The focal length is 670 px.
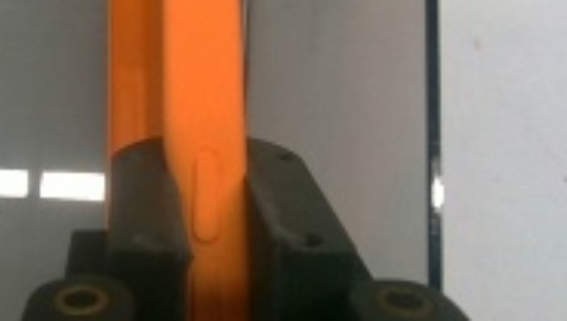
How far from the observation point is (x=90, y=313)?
6.5cm

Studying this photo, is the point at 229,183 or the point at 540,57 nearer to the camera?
the point at 229,183

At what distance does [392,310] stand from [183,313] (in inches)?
0.87

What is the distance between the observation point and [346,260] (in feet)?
0.250

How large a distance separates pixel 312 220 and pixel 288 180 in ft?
0.034

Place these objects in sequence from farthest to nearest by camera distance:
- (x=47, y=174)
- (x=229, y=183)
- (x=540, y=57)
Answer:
(x=540, y=57)
(x=47, y=174)
(x=229, y=183)

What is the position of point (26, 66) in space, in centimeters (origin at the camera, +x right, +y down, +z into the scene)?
(-6.7, -2.5, 16.5)

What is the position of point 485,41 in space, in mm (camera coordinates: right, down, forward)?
(55, -34, 206)

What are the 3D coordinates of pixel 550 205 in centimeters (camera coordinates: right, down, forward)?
(7.0, 1.2, 19.9)

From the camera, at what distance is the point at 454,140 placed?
196mm

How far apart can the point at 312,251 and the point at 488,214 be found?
12.9cm

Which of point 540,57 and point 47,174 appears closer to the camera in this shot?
point 47,174

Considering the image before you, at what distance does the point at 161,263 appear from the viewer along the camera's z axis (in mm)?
73

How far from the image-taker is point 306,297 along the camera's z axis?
75 millimetres

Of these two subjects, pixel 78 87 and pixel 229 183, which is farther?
pixel 78 87

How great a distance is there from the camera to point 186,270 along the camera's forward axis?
0.242 ft

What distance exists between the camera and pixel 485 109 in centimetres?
20.1

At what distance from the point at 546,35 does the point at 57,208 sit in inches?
5.81

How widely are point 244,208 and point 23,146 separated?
0.310ft

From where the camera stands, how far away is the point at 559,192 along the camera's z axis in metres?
0.201

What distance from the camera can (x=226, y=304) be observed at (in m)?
0.084

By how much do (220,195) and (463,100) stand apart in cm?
12.7

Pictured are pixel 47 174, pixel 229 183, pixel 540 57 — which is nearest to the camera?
pixel 229 183
